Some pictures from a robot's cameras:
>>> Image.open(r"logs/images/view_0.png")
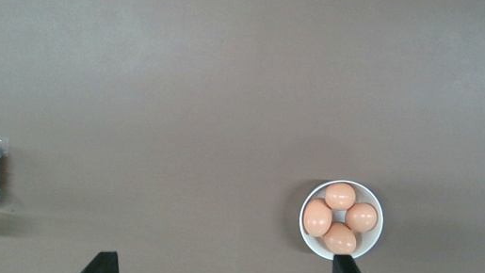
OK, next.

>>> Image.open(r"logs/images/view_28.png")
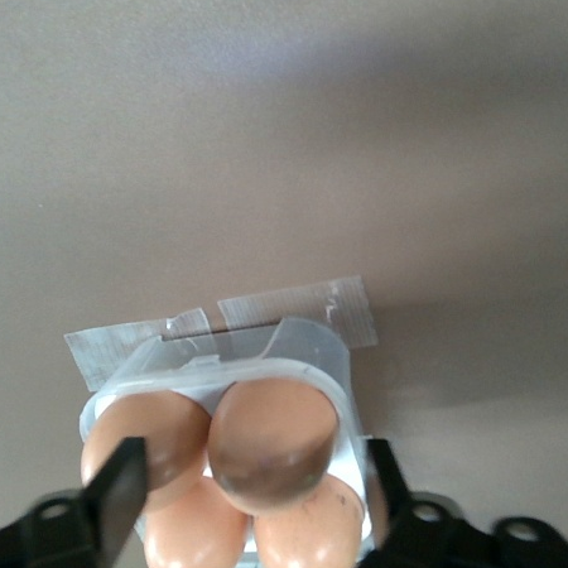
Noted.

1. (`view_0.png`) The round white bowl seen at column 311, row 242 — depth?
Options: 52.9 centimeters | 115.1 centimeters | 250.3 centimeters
52.9 centimeters
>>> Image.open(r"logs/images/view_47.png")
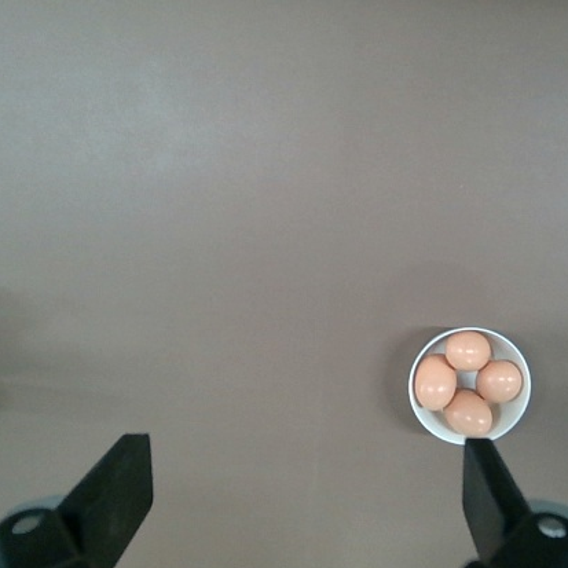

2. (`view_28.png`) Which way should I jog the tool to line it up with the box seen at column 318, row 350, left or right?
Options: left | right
right
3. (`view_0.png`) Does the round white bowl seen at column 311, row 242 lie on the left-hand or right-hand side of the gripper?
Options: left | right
right
